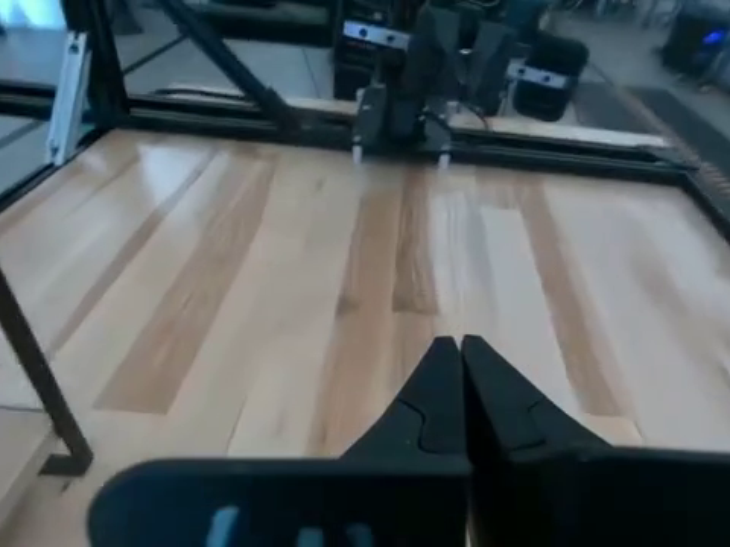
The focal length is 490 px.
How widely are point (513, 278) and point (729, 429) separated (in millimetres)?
192

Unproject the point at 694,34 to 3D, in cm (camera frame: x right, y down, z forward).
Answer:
(258.6, -188.4, 369.9)

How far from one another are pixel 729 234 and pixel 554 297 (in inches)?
10.08

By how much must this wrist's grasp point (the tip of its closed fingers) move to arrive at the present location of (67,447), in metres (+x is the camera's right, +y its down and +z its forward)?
(-0.168, 0.069, 0.150)

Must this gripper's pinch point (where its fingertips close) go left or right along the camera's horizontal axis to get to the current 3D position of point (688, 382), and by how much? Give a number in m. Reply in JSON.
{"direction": "right", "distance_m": 0.219}

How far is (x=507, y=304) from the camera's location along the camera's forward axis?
406 mm

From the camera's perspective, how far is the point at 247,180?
54.9cm

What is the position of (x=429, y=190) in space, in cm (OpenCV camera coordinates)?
(7.3, -9.3, 55.5)

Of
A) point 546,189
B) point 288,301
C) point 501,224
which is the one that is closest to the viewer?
point 288,301

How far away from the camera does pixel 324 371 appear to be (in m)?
0.339

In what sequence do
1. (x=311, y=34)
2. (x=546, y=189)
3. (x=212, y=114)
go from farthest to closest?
(x=311, y=34)
(x=212, y=114)
(x=546, y=189)

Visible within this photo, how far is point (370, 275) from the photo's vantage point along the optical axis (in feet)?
1.396

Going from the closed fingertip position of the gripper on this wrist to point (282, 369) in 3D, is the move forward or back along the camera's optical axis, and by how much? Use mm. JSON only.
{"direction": "forward", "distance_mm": 230}

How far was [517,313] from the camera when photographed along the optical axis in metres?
0.397

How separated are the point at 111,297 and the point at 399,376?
0.226 m

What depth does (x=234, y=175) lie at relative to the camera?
1.817ft

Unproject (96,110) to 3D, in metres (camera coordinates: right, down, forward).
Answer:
(-0.317, -0.194, 0.606)

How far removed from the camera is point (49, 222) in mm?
461

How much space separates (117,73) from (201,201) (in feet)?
0.726

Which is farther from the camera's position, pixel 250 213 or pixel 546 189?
pixel 546 189

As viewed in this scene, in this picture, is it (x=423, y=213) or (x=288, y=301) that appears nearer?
(x=288, y=301)

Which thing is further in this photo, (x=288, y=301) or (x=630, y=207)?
(x=630, y=207)

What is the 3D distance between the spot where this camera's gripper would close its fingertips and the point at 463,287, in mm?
318

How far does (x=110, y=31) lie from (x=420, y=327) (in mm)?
487

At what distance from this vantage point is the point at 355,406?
0.316 m

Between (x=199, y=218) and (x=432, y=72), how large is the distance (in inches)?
10.16

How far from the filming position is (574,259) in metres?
0.466
